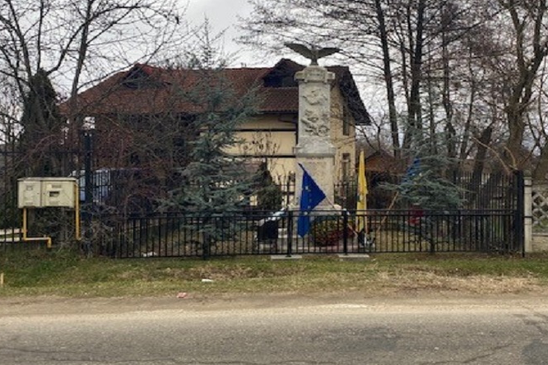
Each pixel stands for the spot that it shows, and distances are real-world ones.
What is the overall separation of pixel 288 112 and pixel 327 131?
11.7 metres

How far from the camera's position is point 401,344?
4.79m

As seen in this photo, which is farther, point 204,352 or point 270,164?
point 270,164

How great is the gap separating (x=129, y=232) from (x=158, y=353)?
17.7 ft

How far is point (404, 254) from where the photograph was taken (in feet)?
31.9

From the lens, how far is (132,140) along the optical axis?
10325 mm

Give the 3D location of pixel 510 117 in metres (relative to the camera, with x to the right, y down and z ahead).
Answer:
(5.83, -1.59, 12.86)

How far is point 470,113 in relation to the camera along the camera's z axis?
14.9 meters

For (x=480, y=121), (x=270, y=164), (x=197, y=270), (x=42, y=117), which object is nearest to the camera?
(x=197, y=270)

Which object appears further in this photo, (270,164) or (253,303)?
(270,164)

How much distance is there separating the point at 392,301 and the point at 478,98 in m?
9.59

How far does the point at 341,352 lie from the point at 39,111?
804 cm

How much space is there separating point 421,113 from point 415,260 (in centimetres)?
775

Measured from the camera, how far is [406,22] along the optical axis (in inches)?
675

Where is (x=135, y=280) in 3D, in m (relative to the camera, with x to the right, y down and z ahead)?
(-2.01, 1.43, 8.22)

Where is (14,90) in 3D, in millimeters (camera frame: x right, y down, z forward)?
(-5004, -1808, 10897)

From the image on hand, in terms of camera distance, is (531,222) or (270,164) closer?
(531,222)

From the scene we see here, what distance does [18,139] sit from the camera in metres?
10.0

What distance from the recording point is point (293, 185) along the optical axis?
14776mm

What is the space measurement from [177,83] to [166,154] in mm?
1634

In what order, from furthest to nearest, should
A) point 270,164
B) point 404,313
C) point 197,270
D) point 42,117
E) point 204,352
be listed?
point 270,164
point 42,117
point 197,270
point 404,313
point 204,352

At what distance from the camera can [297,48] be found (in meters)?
12.1

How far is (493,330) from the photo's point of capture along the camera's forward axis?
201 inches
